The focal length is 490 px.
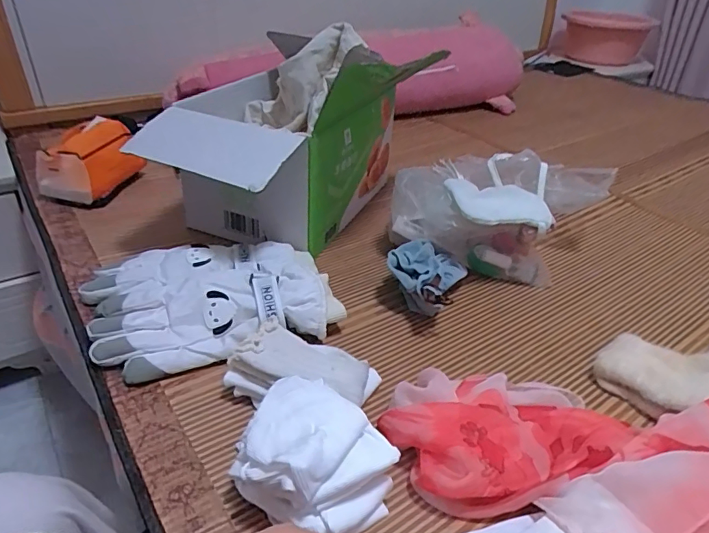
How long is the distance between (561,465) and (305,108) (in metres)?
0.556

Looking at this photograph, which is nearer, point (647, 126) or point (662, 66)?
point (647, 126)

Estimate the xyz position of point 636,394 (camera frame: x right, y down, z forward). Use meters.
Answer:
(0.281, 0.128, 0.487)

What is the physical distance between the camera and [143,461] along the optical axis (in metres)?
0.403

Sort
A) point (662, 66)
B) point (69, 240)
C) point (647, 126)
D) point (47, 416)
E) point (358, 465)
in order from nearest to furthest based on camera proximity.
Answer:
point (358, 465)
point (69, 240)
point (47, 416)
point (647, 126)
point (662, 66)

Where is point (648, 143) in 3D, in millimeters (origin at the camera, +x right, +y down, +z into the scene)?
(671, -281, 1120)

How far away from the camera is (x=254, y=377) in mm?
454

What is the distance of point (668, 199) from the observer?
90.0 centimetres

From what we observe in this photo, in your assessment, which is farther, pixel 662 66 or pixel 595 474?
pixel 662 66

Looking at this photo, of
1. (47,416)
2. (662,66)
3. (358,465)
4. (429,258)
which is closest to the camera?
(358,465)

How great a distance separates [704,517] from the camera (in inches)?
13.43

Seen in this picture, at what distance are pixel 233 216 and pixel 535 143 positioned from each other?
0.742 meters

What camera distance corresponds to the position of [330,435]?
1.150 feet

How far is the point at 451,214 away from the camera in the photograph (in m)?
0.619

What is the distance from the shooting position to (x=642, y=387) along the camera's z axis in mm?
482

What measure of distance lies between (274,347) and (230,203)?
27.7 centimetres

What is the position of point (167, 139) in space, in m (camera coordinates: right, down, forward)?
(-0.217, -0.148, 0.569)

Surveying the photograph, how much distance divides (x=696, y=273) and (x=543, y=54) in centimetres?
126.9

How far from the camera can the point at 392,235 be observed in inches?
27.32

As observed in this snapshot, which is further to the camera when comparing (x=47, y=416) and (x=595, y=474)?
(x=47, y=416)

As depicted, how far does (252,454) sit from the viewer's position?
339 millimetres

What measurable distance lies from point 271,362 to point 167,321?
12.7 cm

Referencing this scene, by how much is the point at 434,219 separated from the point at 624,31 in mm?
1526
